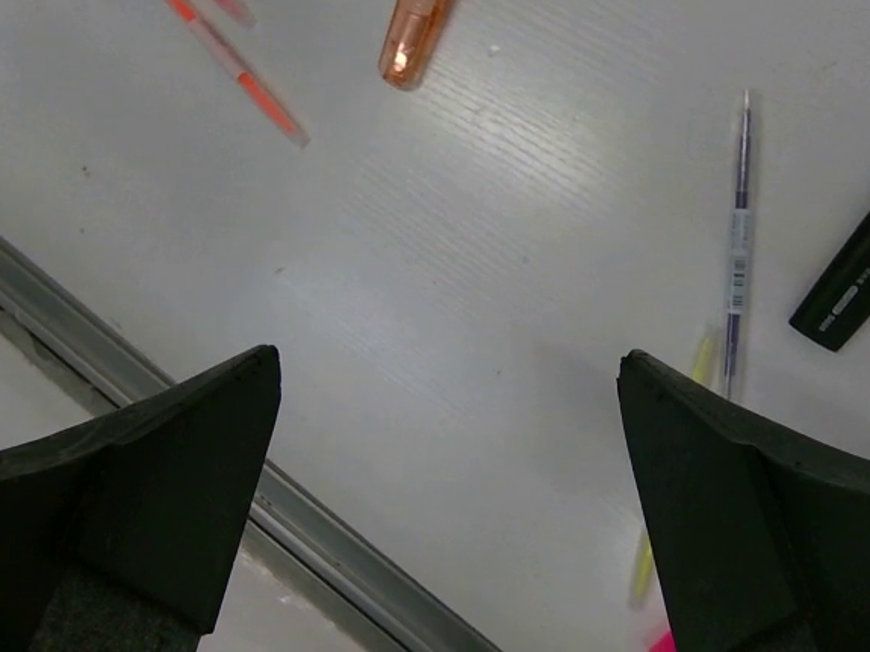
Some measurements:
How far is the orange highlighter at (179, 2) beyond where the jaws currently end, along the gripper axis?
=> That'd be 28.1 cm.
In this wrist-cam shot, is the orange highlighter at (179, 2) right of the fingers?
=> No
